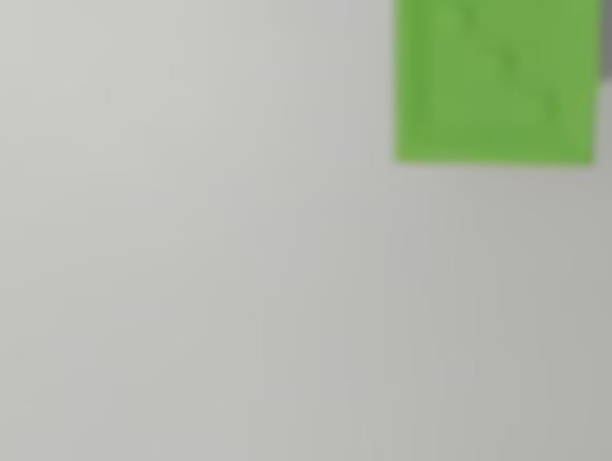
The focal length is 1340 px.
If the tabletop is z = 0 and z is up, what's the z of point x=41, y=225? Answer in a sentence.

Measured up from the tabletop, point x=41, y=225 is at 0 mm.

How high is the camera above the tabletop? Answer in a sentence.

The camera is 449 mm above the tabletop.

